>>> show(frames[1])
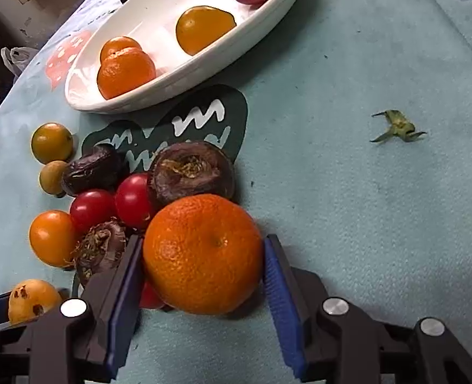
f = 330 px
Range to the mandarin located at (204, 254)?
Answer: Approximately 108 millimetres.
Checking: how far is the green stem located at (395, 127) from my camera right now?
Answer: Approximately 136 millimetres.
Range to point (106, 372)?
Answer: Approximately 67 millimetres.
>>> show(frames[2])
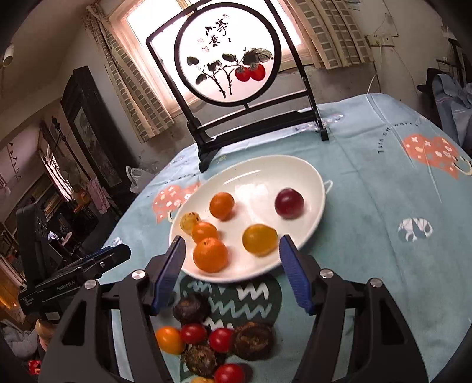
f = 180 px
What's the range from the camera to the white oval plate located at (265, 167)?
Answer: Approximately 349 millimetres.
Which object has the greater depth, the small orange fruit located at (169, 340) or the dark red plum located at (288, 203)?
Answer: The dark red plum.
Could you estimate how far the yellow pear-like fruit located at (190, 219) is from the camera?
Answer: Approximately 290 millimetres.
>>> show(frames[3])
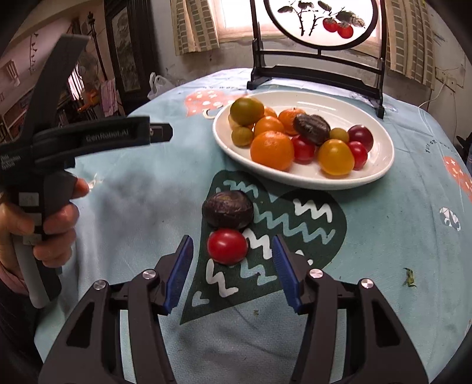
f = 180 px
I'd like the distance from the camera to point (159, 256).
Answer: Approximately 148 millimetres.
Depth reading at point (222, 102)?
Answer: Approximately 352 millimetres.
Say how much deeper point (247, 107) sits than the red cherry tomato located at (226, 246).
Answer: Approximately 72 millimetres.
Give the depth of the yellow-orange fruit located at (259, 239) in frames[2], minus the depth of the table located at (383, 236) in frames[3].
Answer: 72 millimetres.
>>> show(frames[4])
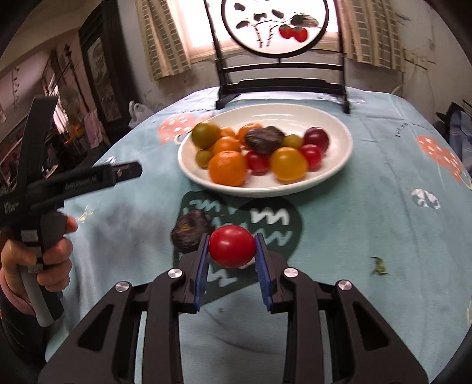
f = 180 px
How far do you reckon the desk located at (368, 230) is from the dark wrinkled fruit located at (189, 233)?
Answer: Approximately 175 millimetres.
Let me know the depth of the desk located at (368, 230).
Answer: Approximately 142 millimetres.
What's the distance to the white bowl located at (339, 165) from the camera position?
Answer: Approximately 166 millimetres.
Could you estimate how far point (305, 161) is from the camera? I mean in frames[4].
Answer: Approximately 189 millimetres.
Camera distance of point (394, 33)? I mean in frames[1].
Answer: Approximately 161 millimetres.
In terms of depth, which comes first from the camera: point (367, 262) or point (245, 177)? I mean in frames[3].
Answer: Point (367, 262).
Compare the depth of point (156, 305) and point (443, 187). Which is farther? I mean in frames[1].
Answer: Point (156, 305).
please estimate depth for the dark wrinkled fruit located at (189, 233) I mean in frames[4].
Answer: Approximately 159 millimetres.
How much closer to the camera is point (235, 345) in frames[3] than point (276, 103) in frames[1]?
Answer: 88 millimetres.
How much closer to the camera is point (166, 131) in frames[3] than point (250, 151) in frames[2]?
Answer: 324 millimetres.
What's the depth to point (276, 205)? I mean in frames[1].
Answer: Approximately 149 millimetres.
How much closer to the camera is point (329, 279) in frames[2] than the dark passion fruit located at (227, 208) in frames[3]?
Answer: 73 millimetres.
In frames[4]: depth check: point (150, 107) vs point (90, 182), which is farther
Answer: Point (150, 107).
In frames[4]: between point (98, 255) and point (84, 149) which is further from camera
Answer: Point (84, 149).
